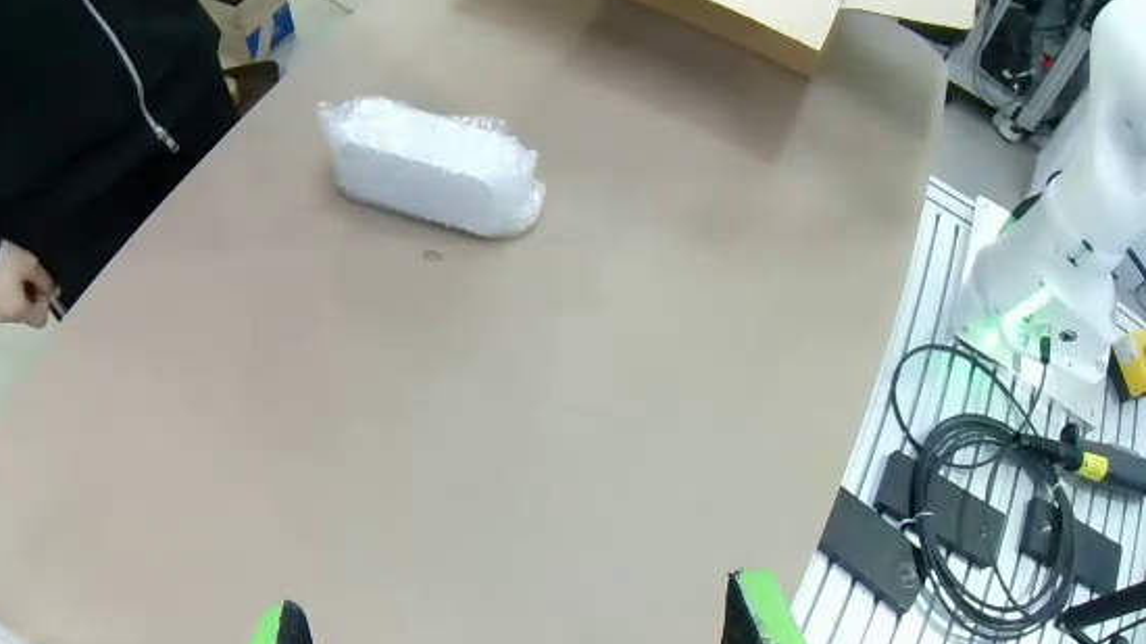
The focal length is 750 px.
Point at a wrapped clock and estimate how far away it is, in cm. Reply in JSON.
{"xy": [434, 167], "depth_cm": 52.8}
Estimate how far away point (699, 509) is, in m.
0.505
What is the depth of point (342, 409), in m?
0.534
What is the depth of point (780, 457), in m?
0.519
